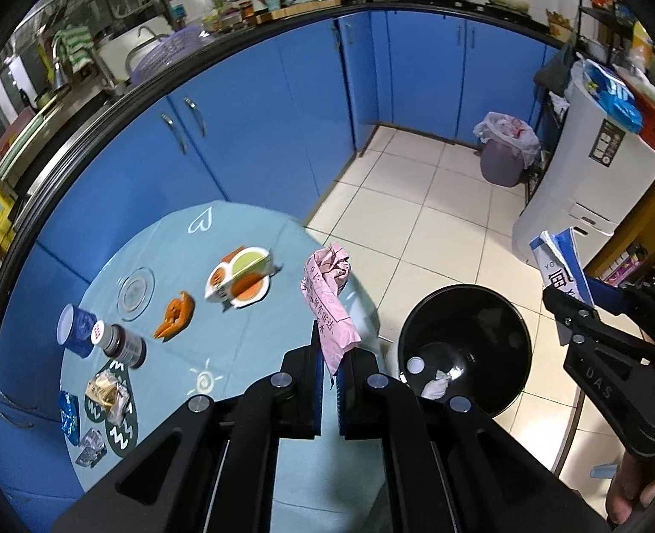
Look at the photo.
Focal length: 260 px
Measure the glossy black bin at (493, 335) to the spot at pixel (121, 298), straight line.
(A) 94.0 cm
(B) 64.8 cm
B

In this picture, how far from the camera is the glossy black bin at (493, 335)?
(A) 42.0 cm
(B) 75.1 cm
A

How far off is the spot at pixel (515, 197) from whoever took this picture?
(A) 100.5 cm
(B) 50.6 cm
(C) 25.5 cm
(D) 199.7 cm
A

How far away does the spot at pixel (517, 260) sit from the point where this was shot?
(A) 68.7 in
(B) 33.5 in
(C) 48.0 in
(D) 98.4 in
B

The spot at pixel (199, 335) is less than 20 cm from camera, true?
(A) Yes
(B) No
B

